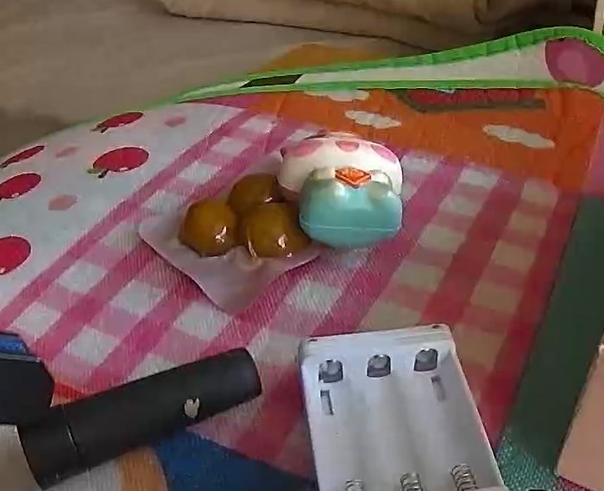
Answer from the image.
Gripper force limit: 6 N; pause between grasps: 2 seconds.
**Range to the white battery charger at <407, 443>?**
about 15 centimeters

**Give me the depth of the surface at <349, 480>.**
about 15 centimeters

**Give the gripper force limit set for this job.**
6 N

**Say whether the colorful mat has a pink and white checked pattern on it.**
Yes, it does.

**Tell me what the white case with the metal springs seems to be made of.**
It seems to be made of hard plastic.

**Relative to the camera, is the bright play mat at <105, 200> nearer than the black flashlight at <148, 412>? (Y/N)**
N

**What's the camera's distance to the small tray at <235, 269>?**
about 25 centimeters

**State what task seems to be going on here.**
Picking up or sorting small objects on a mat

